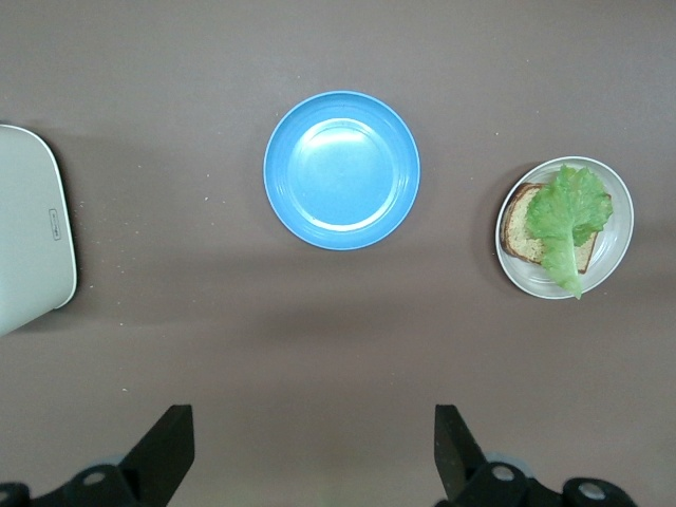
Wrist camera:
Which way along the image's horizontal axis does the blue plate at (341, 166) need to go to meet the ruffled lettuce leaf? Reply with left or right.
Right
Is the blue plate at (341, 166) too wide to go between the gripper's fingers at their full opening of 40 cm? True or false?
False
